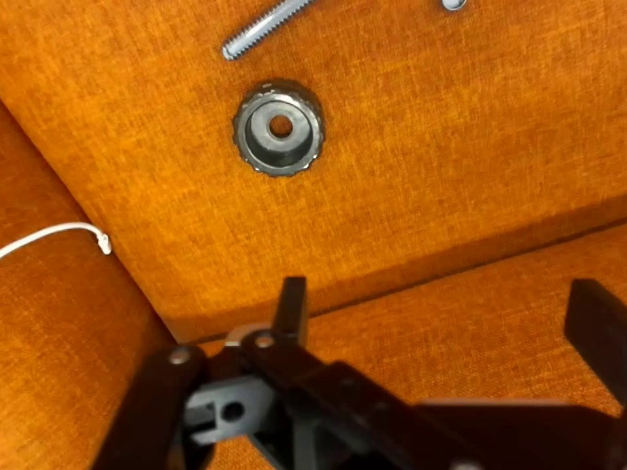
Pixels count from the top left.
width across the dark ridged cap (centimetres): 6.0
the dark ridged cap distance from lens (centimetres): 33.3
